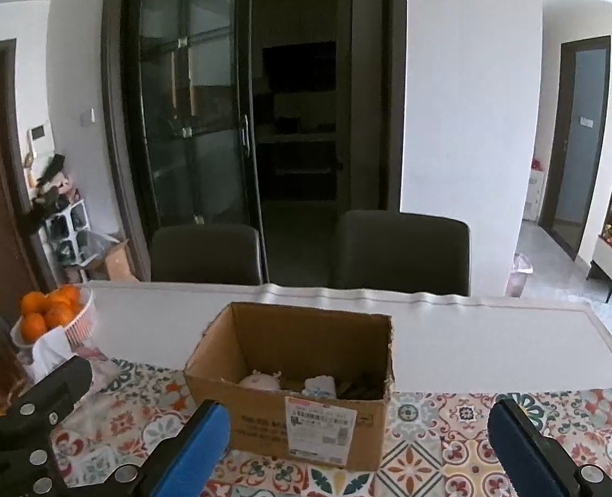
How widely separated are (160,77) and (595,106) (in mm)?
3882

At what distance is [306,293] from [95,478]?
1.931 ft

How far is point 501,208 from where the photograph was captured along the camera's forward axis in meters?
1.408

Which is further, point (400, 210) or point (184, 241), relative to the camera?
point (400, 210)

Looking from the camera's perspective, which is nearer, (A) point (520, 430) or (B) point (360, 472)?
(A) point (520, 430)

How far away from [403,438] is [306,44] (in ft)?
11.255

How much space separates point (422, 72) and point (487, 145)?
428 millimetres

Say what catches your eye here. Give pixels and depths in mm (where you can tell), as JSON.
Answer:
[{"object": "pale toy", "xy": [260, 381]}, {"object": "open cardboard box", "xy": [293, 370], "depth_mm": 505}, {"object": "patterned tablecloth", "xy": [409, 480], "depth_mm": 342}]

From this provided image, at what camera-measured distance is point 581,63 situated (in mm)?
2265

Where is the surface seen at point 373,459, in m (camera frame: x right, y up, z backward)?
(0.076, -0.255, -0.348)

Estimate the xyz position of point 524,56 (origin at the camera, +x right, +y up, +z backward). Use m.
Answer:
(0.885, 0.906, -1.083)

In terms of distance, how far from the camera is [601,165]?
1917 millimetres

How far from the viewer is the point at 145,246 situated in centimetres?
201.2

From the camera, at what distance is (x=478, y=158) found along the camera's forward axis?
4.390ft

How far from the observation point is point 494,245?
1.492 m

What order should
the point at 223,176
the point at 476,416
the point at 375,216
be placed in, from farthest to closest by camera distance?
the point at 223,176
the point at 375,216
the point at 476,416

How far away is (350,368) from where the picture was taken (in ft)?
1.557

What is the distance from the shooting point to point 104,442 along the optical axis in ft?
1.379
